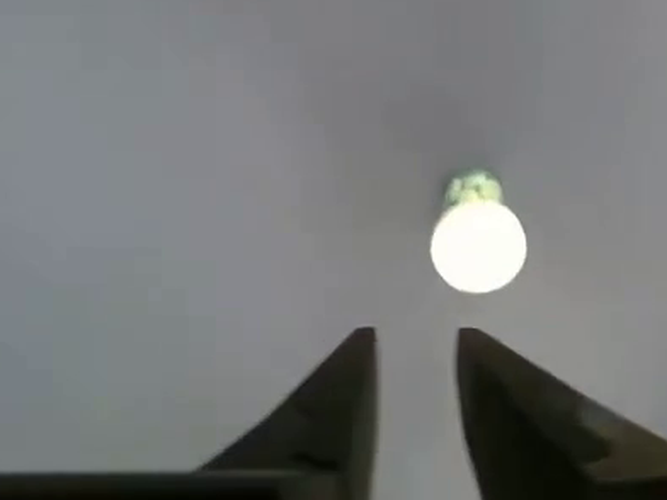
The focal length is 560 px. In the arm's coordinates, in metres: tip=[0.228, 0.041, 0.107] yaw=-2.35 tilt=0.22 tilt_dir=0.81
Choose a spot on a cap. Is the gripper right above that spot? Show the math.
Cap: pixel (478, 245)
Going straight down, the gripper lands at: (453, 265)
Error right in the image ~ 0.006 m
Error up in the image ~ 0.006 m
Image right, in the arm's axes = (cos(yaw), sin(yaw)) = (cos(-2.35), sin(-2.35)) = (-0.703, -0.711)
Image up, in the arm's axes = (-sin(yaw), cos(yaw)) = (0.711, -0.703)
Move = error right * image right + error up * image up = 0.006 * (-0.703, -0.711) + 0.006 * (0.711, -0.703) = (0.000, -0.008) m
Goal = tip + move = (0.228, 0.041) + (0.000, -0.008) = (0.228, 0.033) m
Distance to move = sqrt(0.000**2 + (-0.008)**2) = 0.008 m
Lined up (within 0.02 m)? 0.008 < 0.02, so yes
